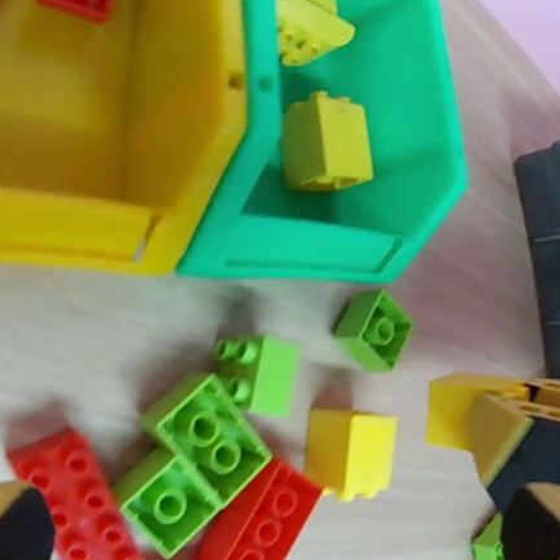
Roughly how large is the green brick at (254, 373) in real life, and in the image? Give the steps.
Physical size ≈ 3.0 cm
Opposite edges: (248, 408), (261, 335)
Size in pixels = √((261 − 248)² + (408 − 335)²) = 74 px
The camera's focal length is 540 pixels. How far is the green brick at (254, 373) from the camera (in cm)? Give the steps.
Depth = focal length × physical size ÷ size in pixels = 540 × 3.0 ÷ 74 = 21.9 cm
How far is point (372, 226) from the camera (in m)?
0.267
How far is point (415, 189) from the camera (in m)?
0.248
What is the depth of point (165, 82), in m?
0.190
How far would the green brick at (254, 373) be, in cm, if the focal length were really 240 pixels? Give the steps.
Depth = focal length × physical size ÷ size in pixels = 240 × 3.0 ÷ 74 = 9.7 cm
